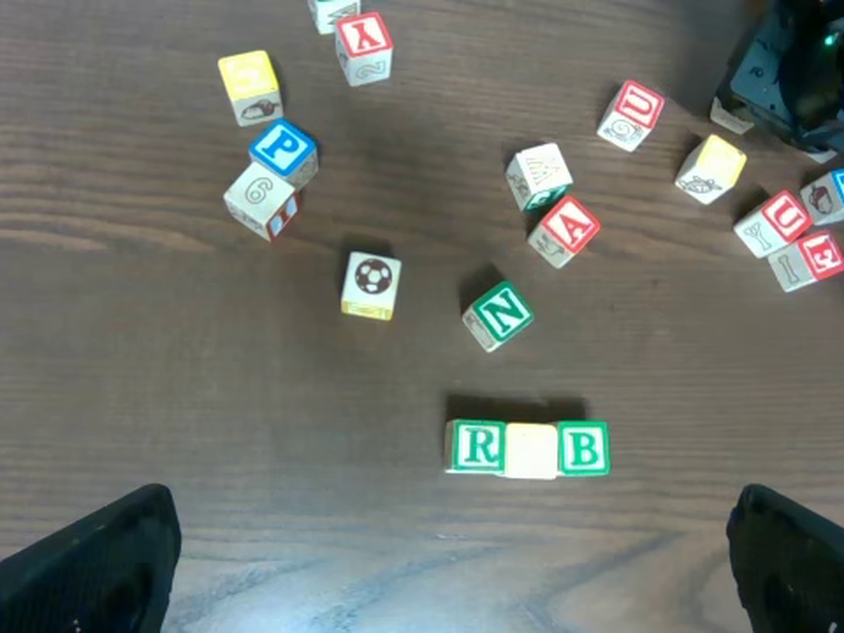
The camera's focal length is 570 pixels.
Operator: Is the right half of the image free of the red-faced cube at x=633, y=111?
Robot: no
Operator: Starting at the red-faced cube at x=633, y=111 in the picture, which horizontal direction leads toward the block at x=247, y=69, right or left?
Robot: left
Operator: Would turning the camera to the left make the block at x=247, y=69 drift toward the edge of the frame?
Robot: no
